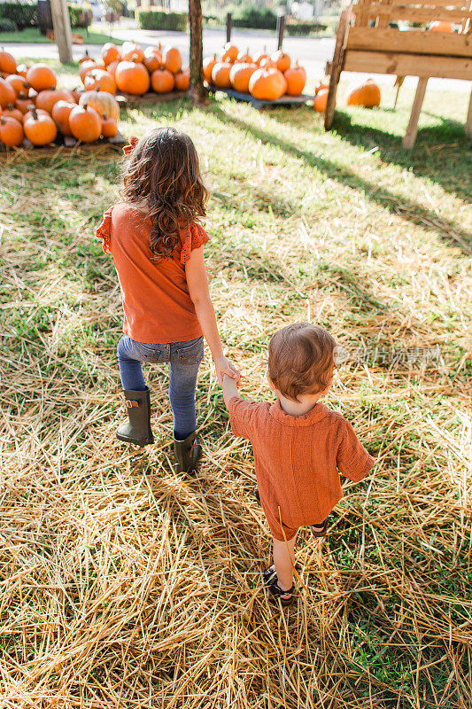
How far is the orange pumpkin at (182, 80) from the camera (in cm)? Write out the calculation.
Edge pixels: (183, 69), (183, 91)
Physical size ≈ 36.1 cm
Apparent size = 91 − 69 = 22 px
Focal length ≈ 470 px
Depth = focal length × physical size / apparent size = 470 × 36.1 / 22 = 771.2 cm
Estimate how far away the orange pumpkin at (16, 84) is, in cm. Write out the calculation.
Edge pixels: (11, 74), (27, 98)
Physical size ≈ 33.9 cm
Apparent size = √((27 − 11)² + (98 − 74)²) = 29 px
Depth = focal length × physical size / apparent size = 470 × 33.9 / 29 = 549.4 cm
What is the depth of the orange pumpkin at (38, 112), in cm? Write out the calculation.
Edge pixels: (22, 121), (51, 117)
Physical size ≈ 32.0 cm
Apparent size = √((51 − 22)² + (121 − 117)²) = 29 px
Depth = focal length × physical size / apparent size = 470 × 32.0 / 29 = 518.6 cm
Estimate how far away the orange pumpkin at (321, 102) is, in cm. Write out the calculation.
Edge pixels: (323, 88), (319, 112)
Physical size ≈ 37.6 cm
Apparent size = √((323 − 319)² + (112 − 88)²) = 24 px
Depth = focal length × physical size / apparent size = 470 × 37.6 / 24 = 736.3 cm
